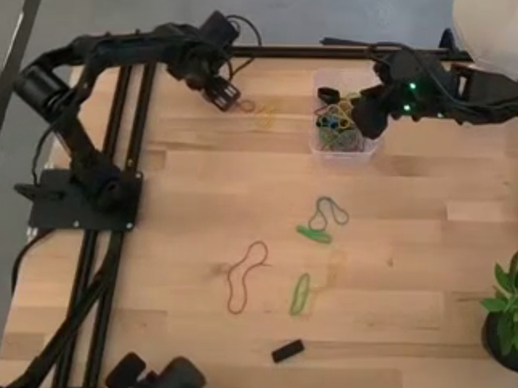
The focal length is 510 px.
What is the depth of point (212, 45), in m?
0.93
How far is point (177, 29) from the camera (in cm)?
89.4
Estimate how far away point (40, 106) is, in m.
0.69
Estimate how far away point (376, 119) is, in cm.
84.9
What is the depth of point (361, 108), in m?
0.83
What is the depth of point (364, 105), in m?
0.84
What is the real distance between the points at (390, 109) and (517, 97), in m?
0.22
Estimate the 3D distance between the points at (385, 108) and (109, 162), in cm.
50.3
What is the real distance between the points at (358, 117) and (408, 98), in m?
0.09
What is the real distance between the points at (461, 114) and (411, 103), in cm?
10.1
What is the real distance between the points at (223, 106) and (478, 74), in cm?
52.2
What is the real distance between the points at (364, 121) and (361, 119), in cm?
0.6
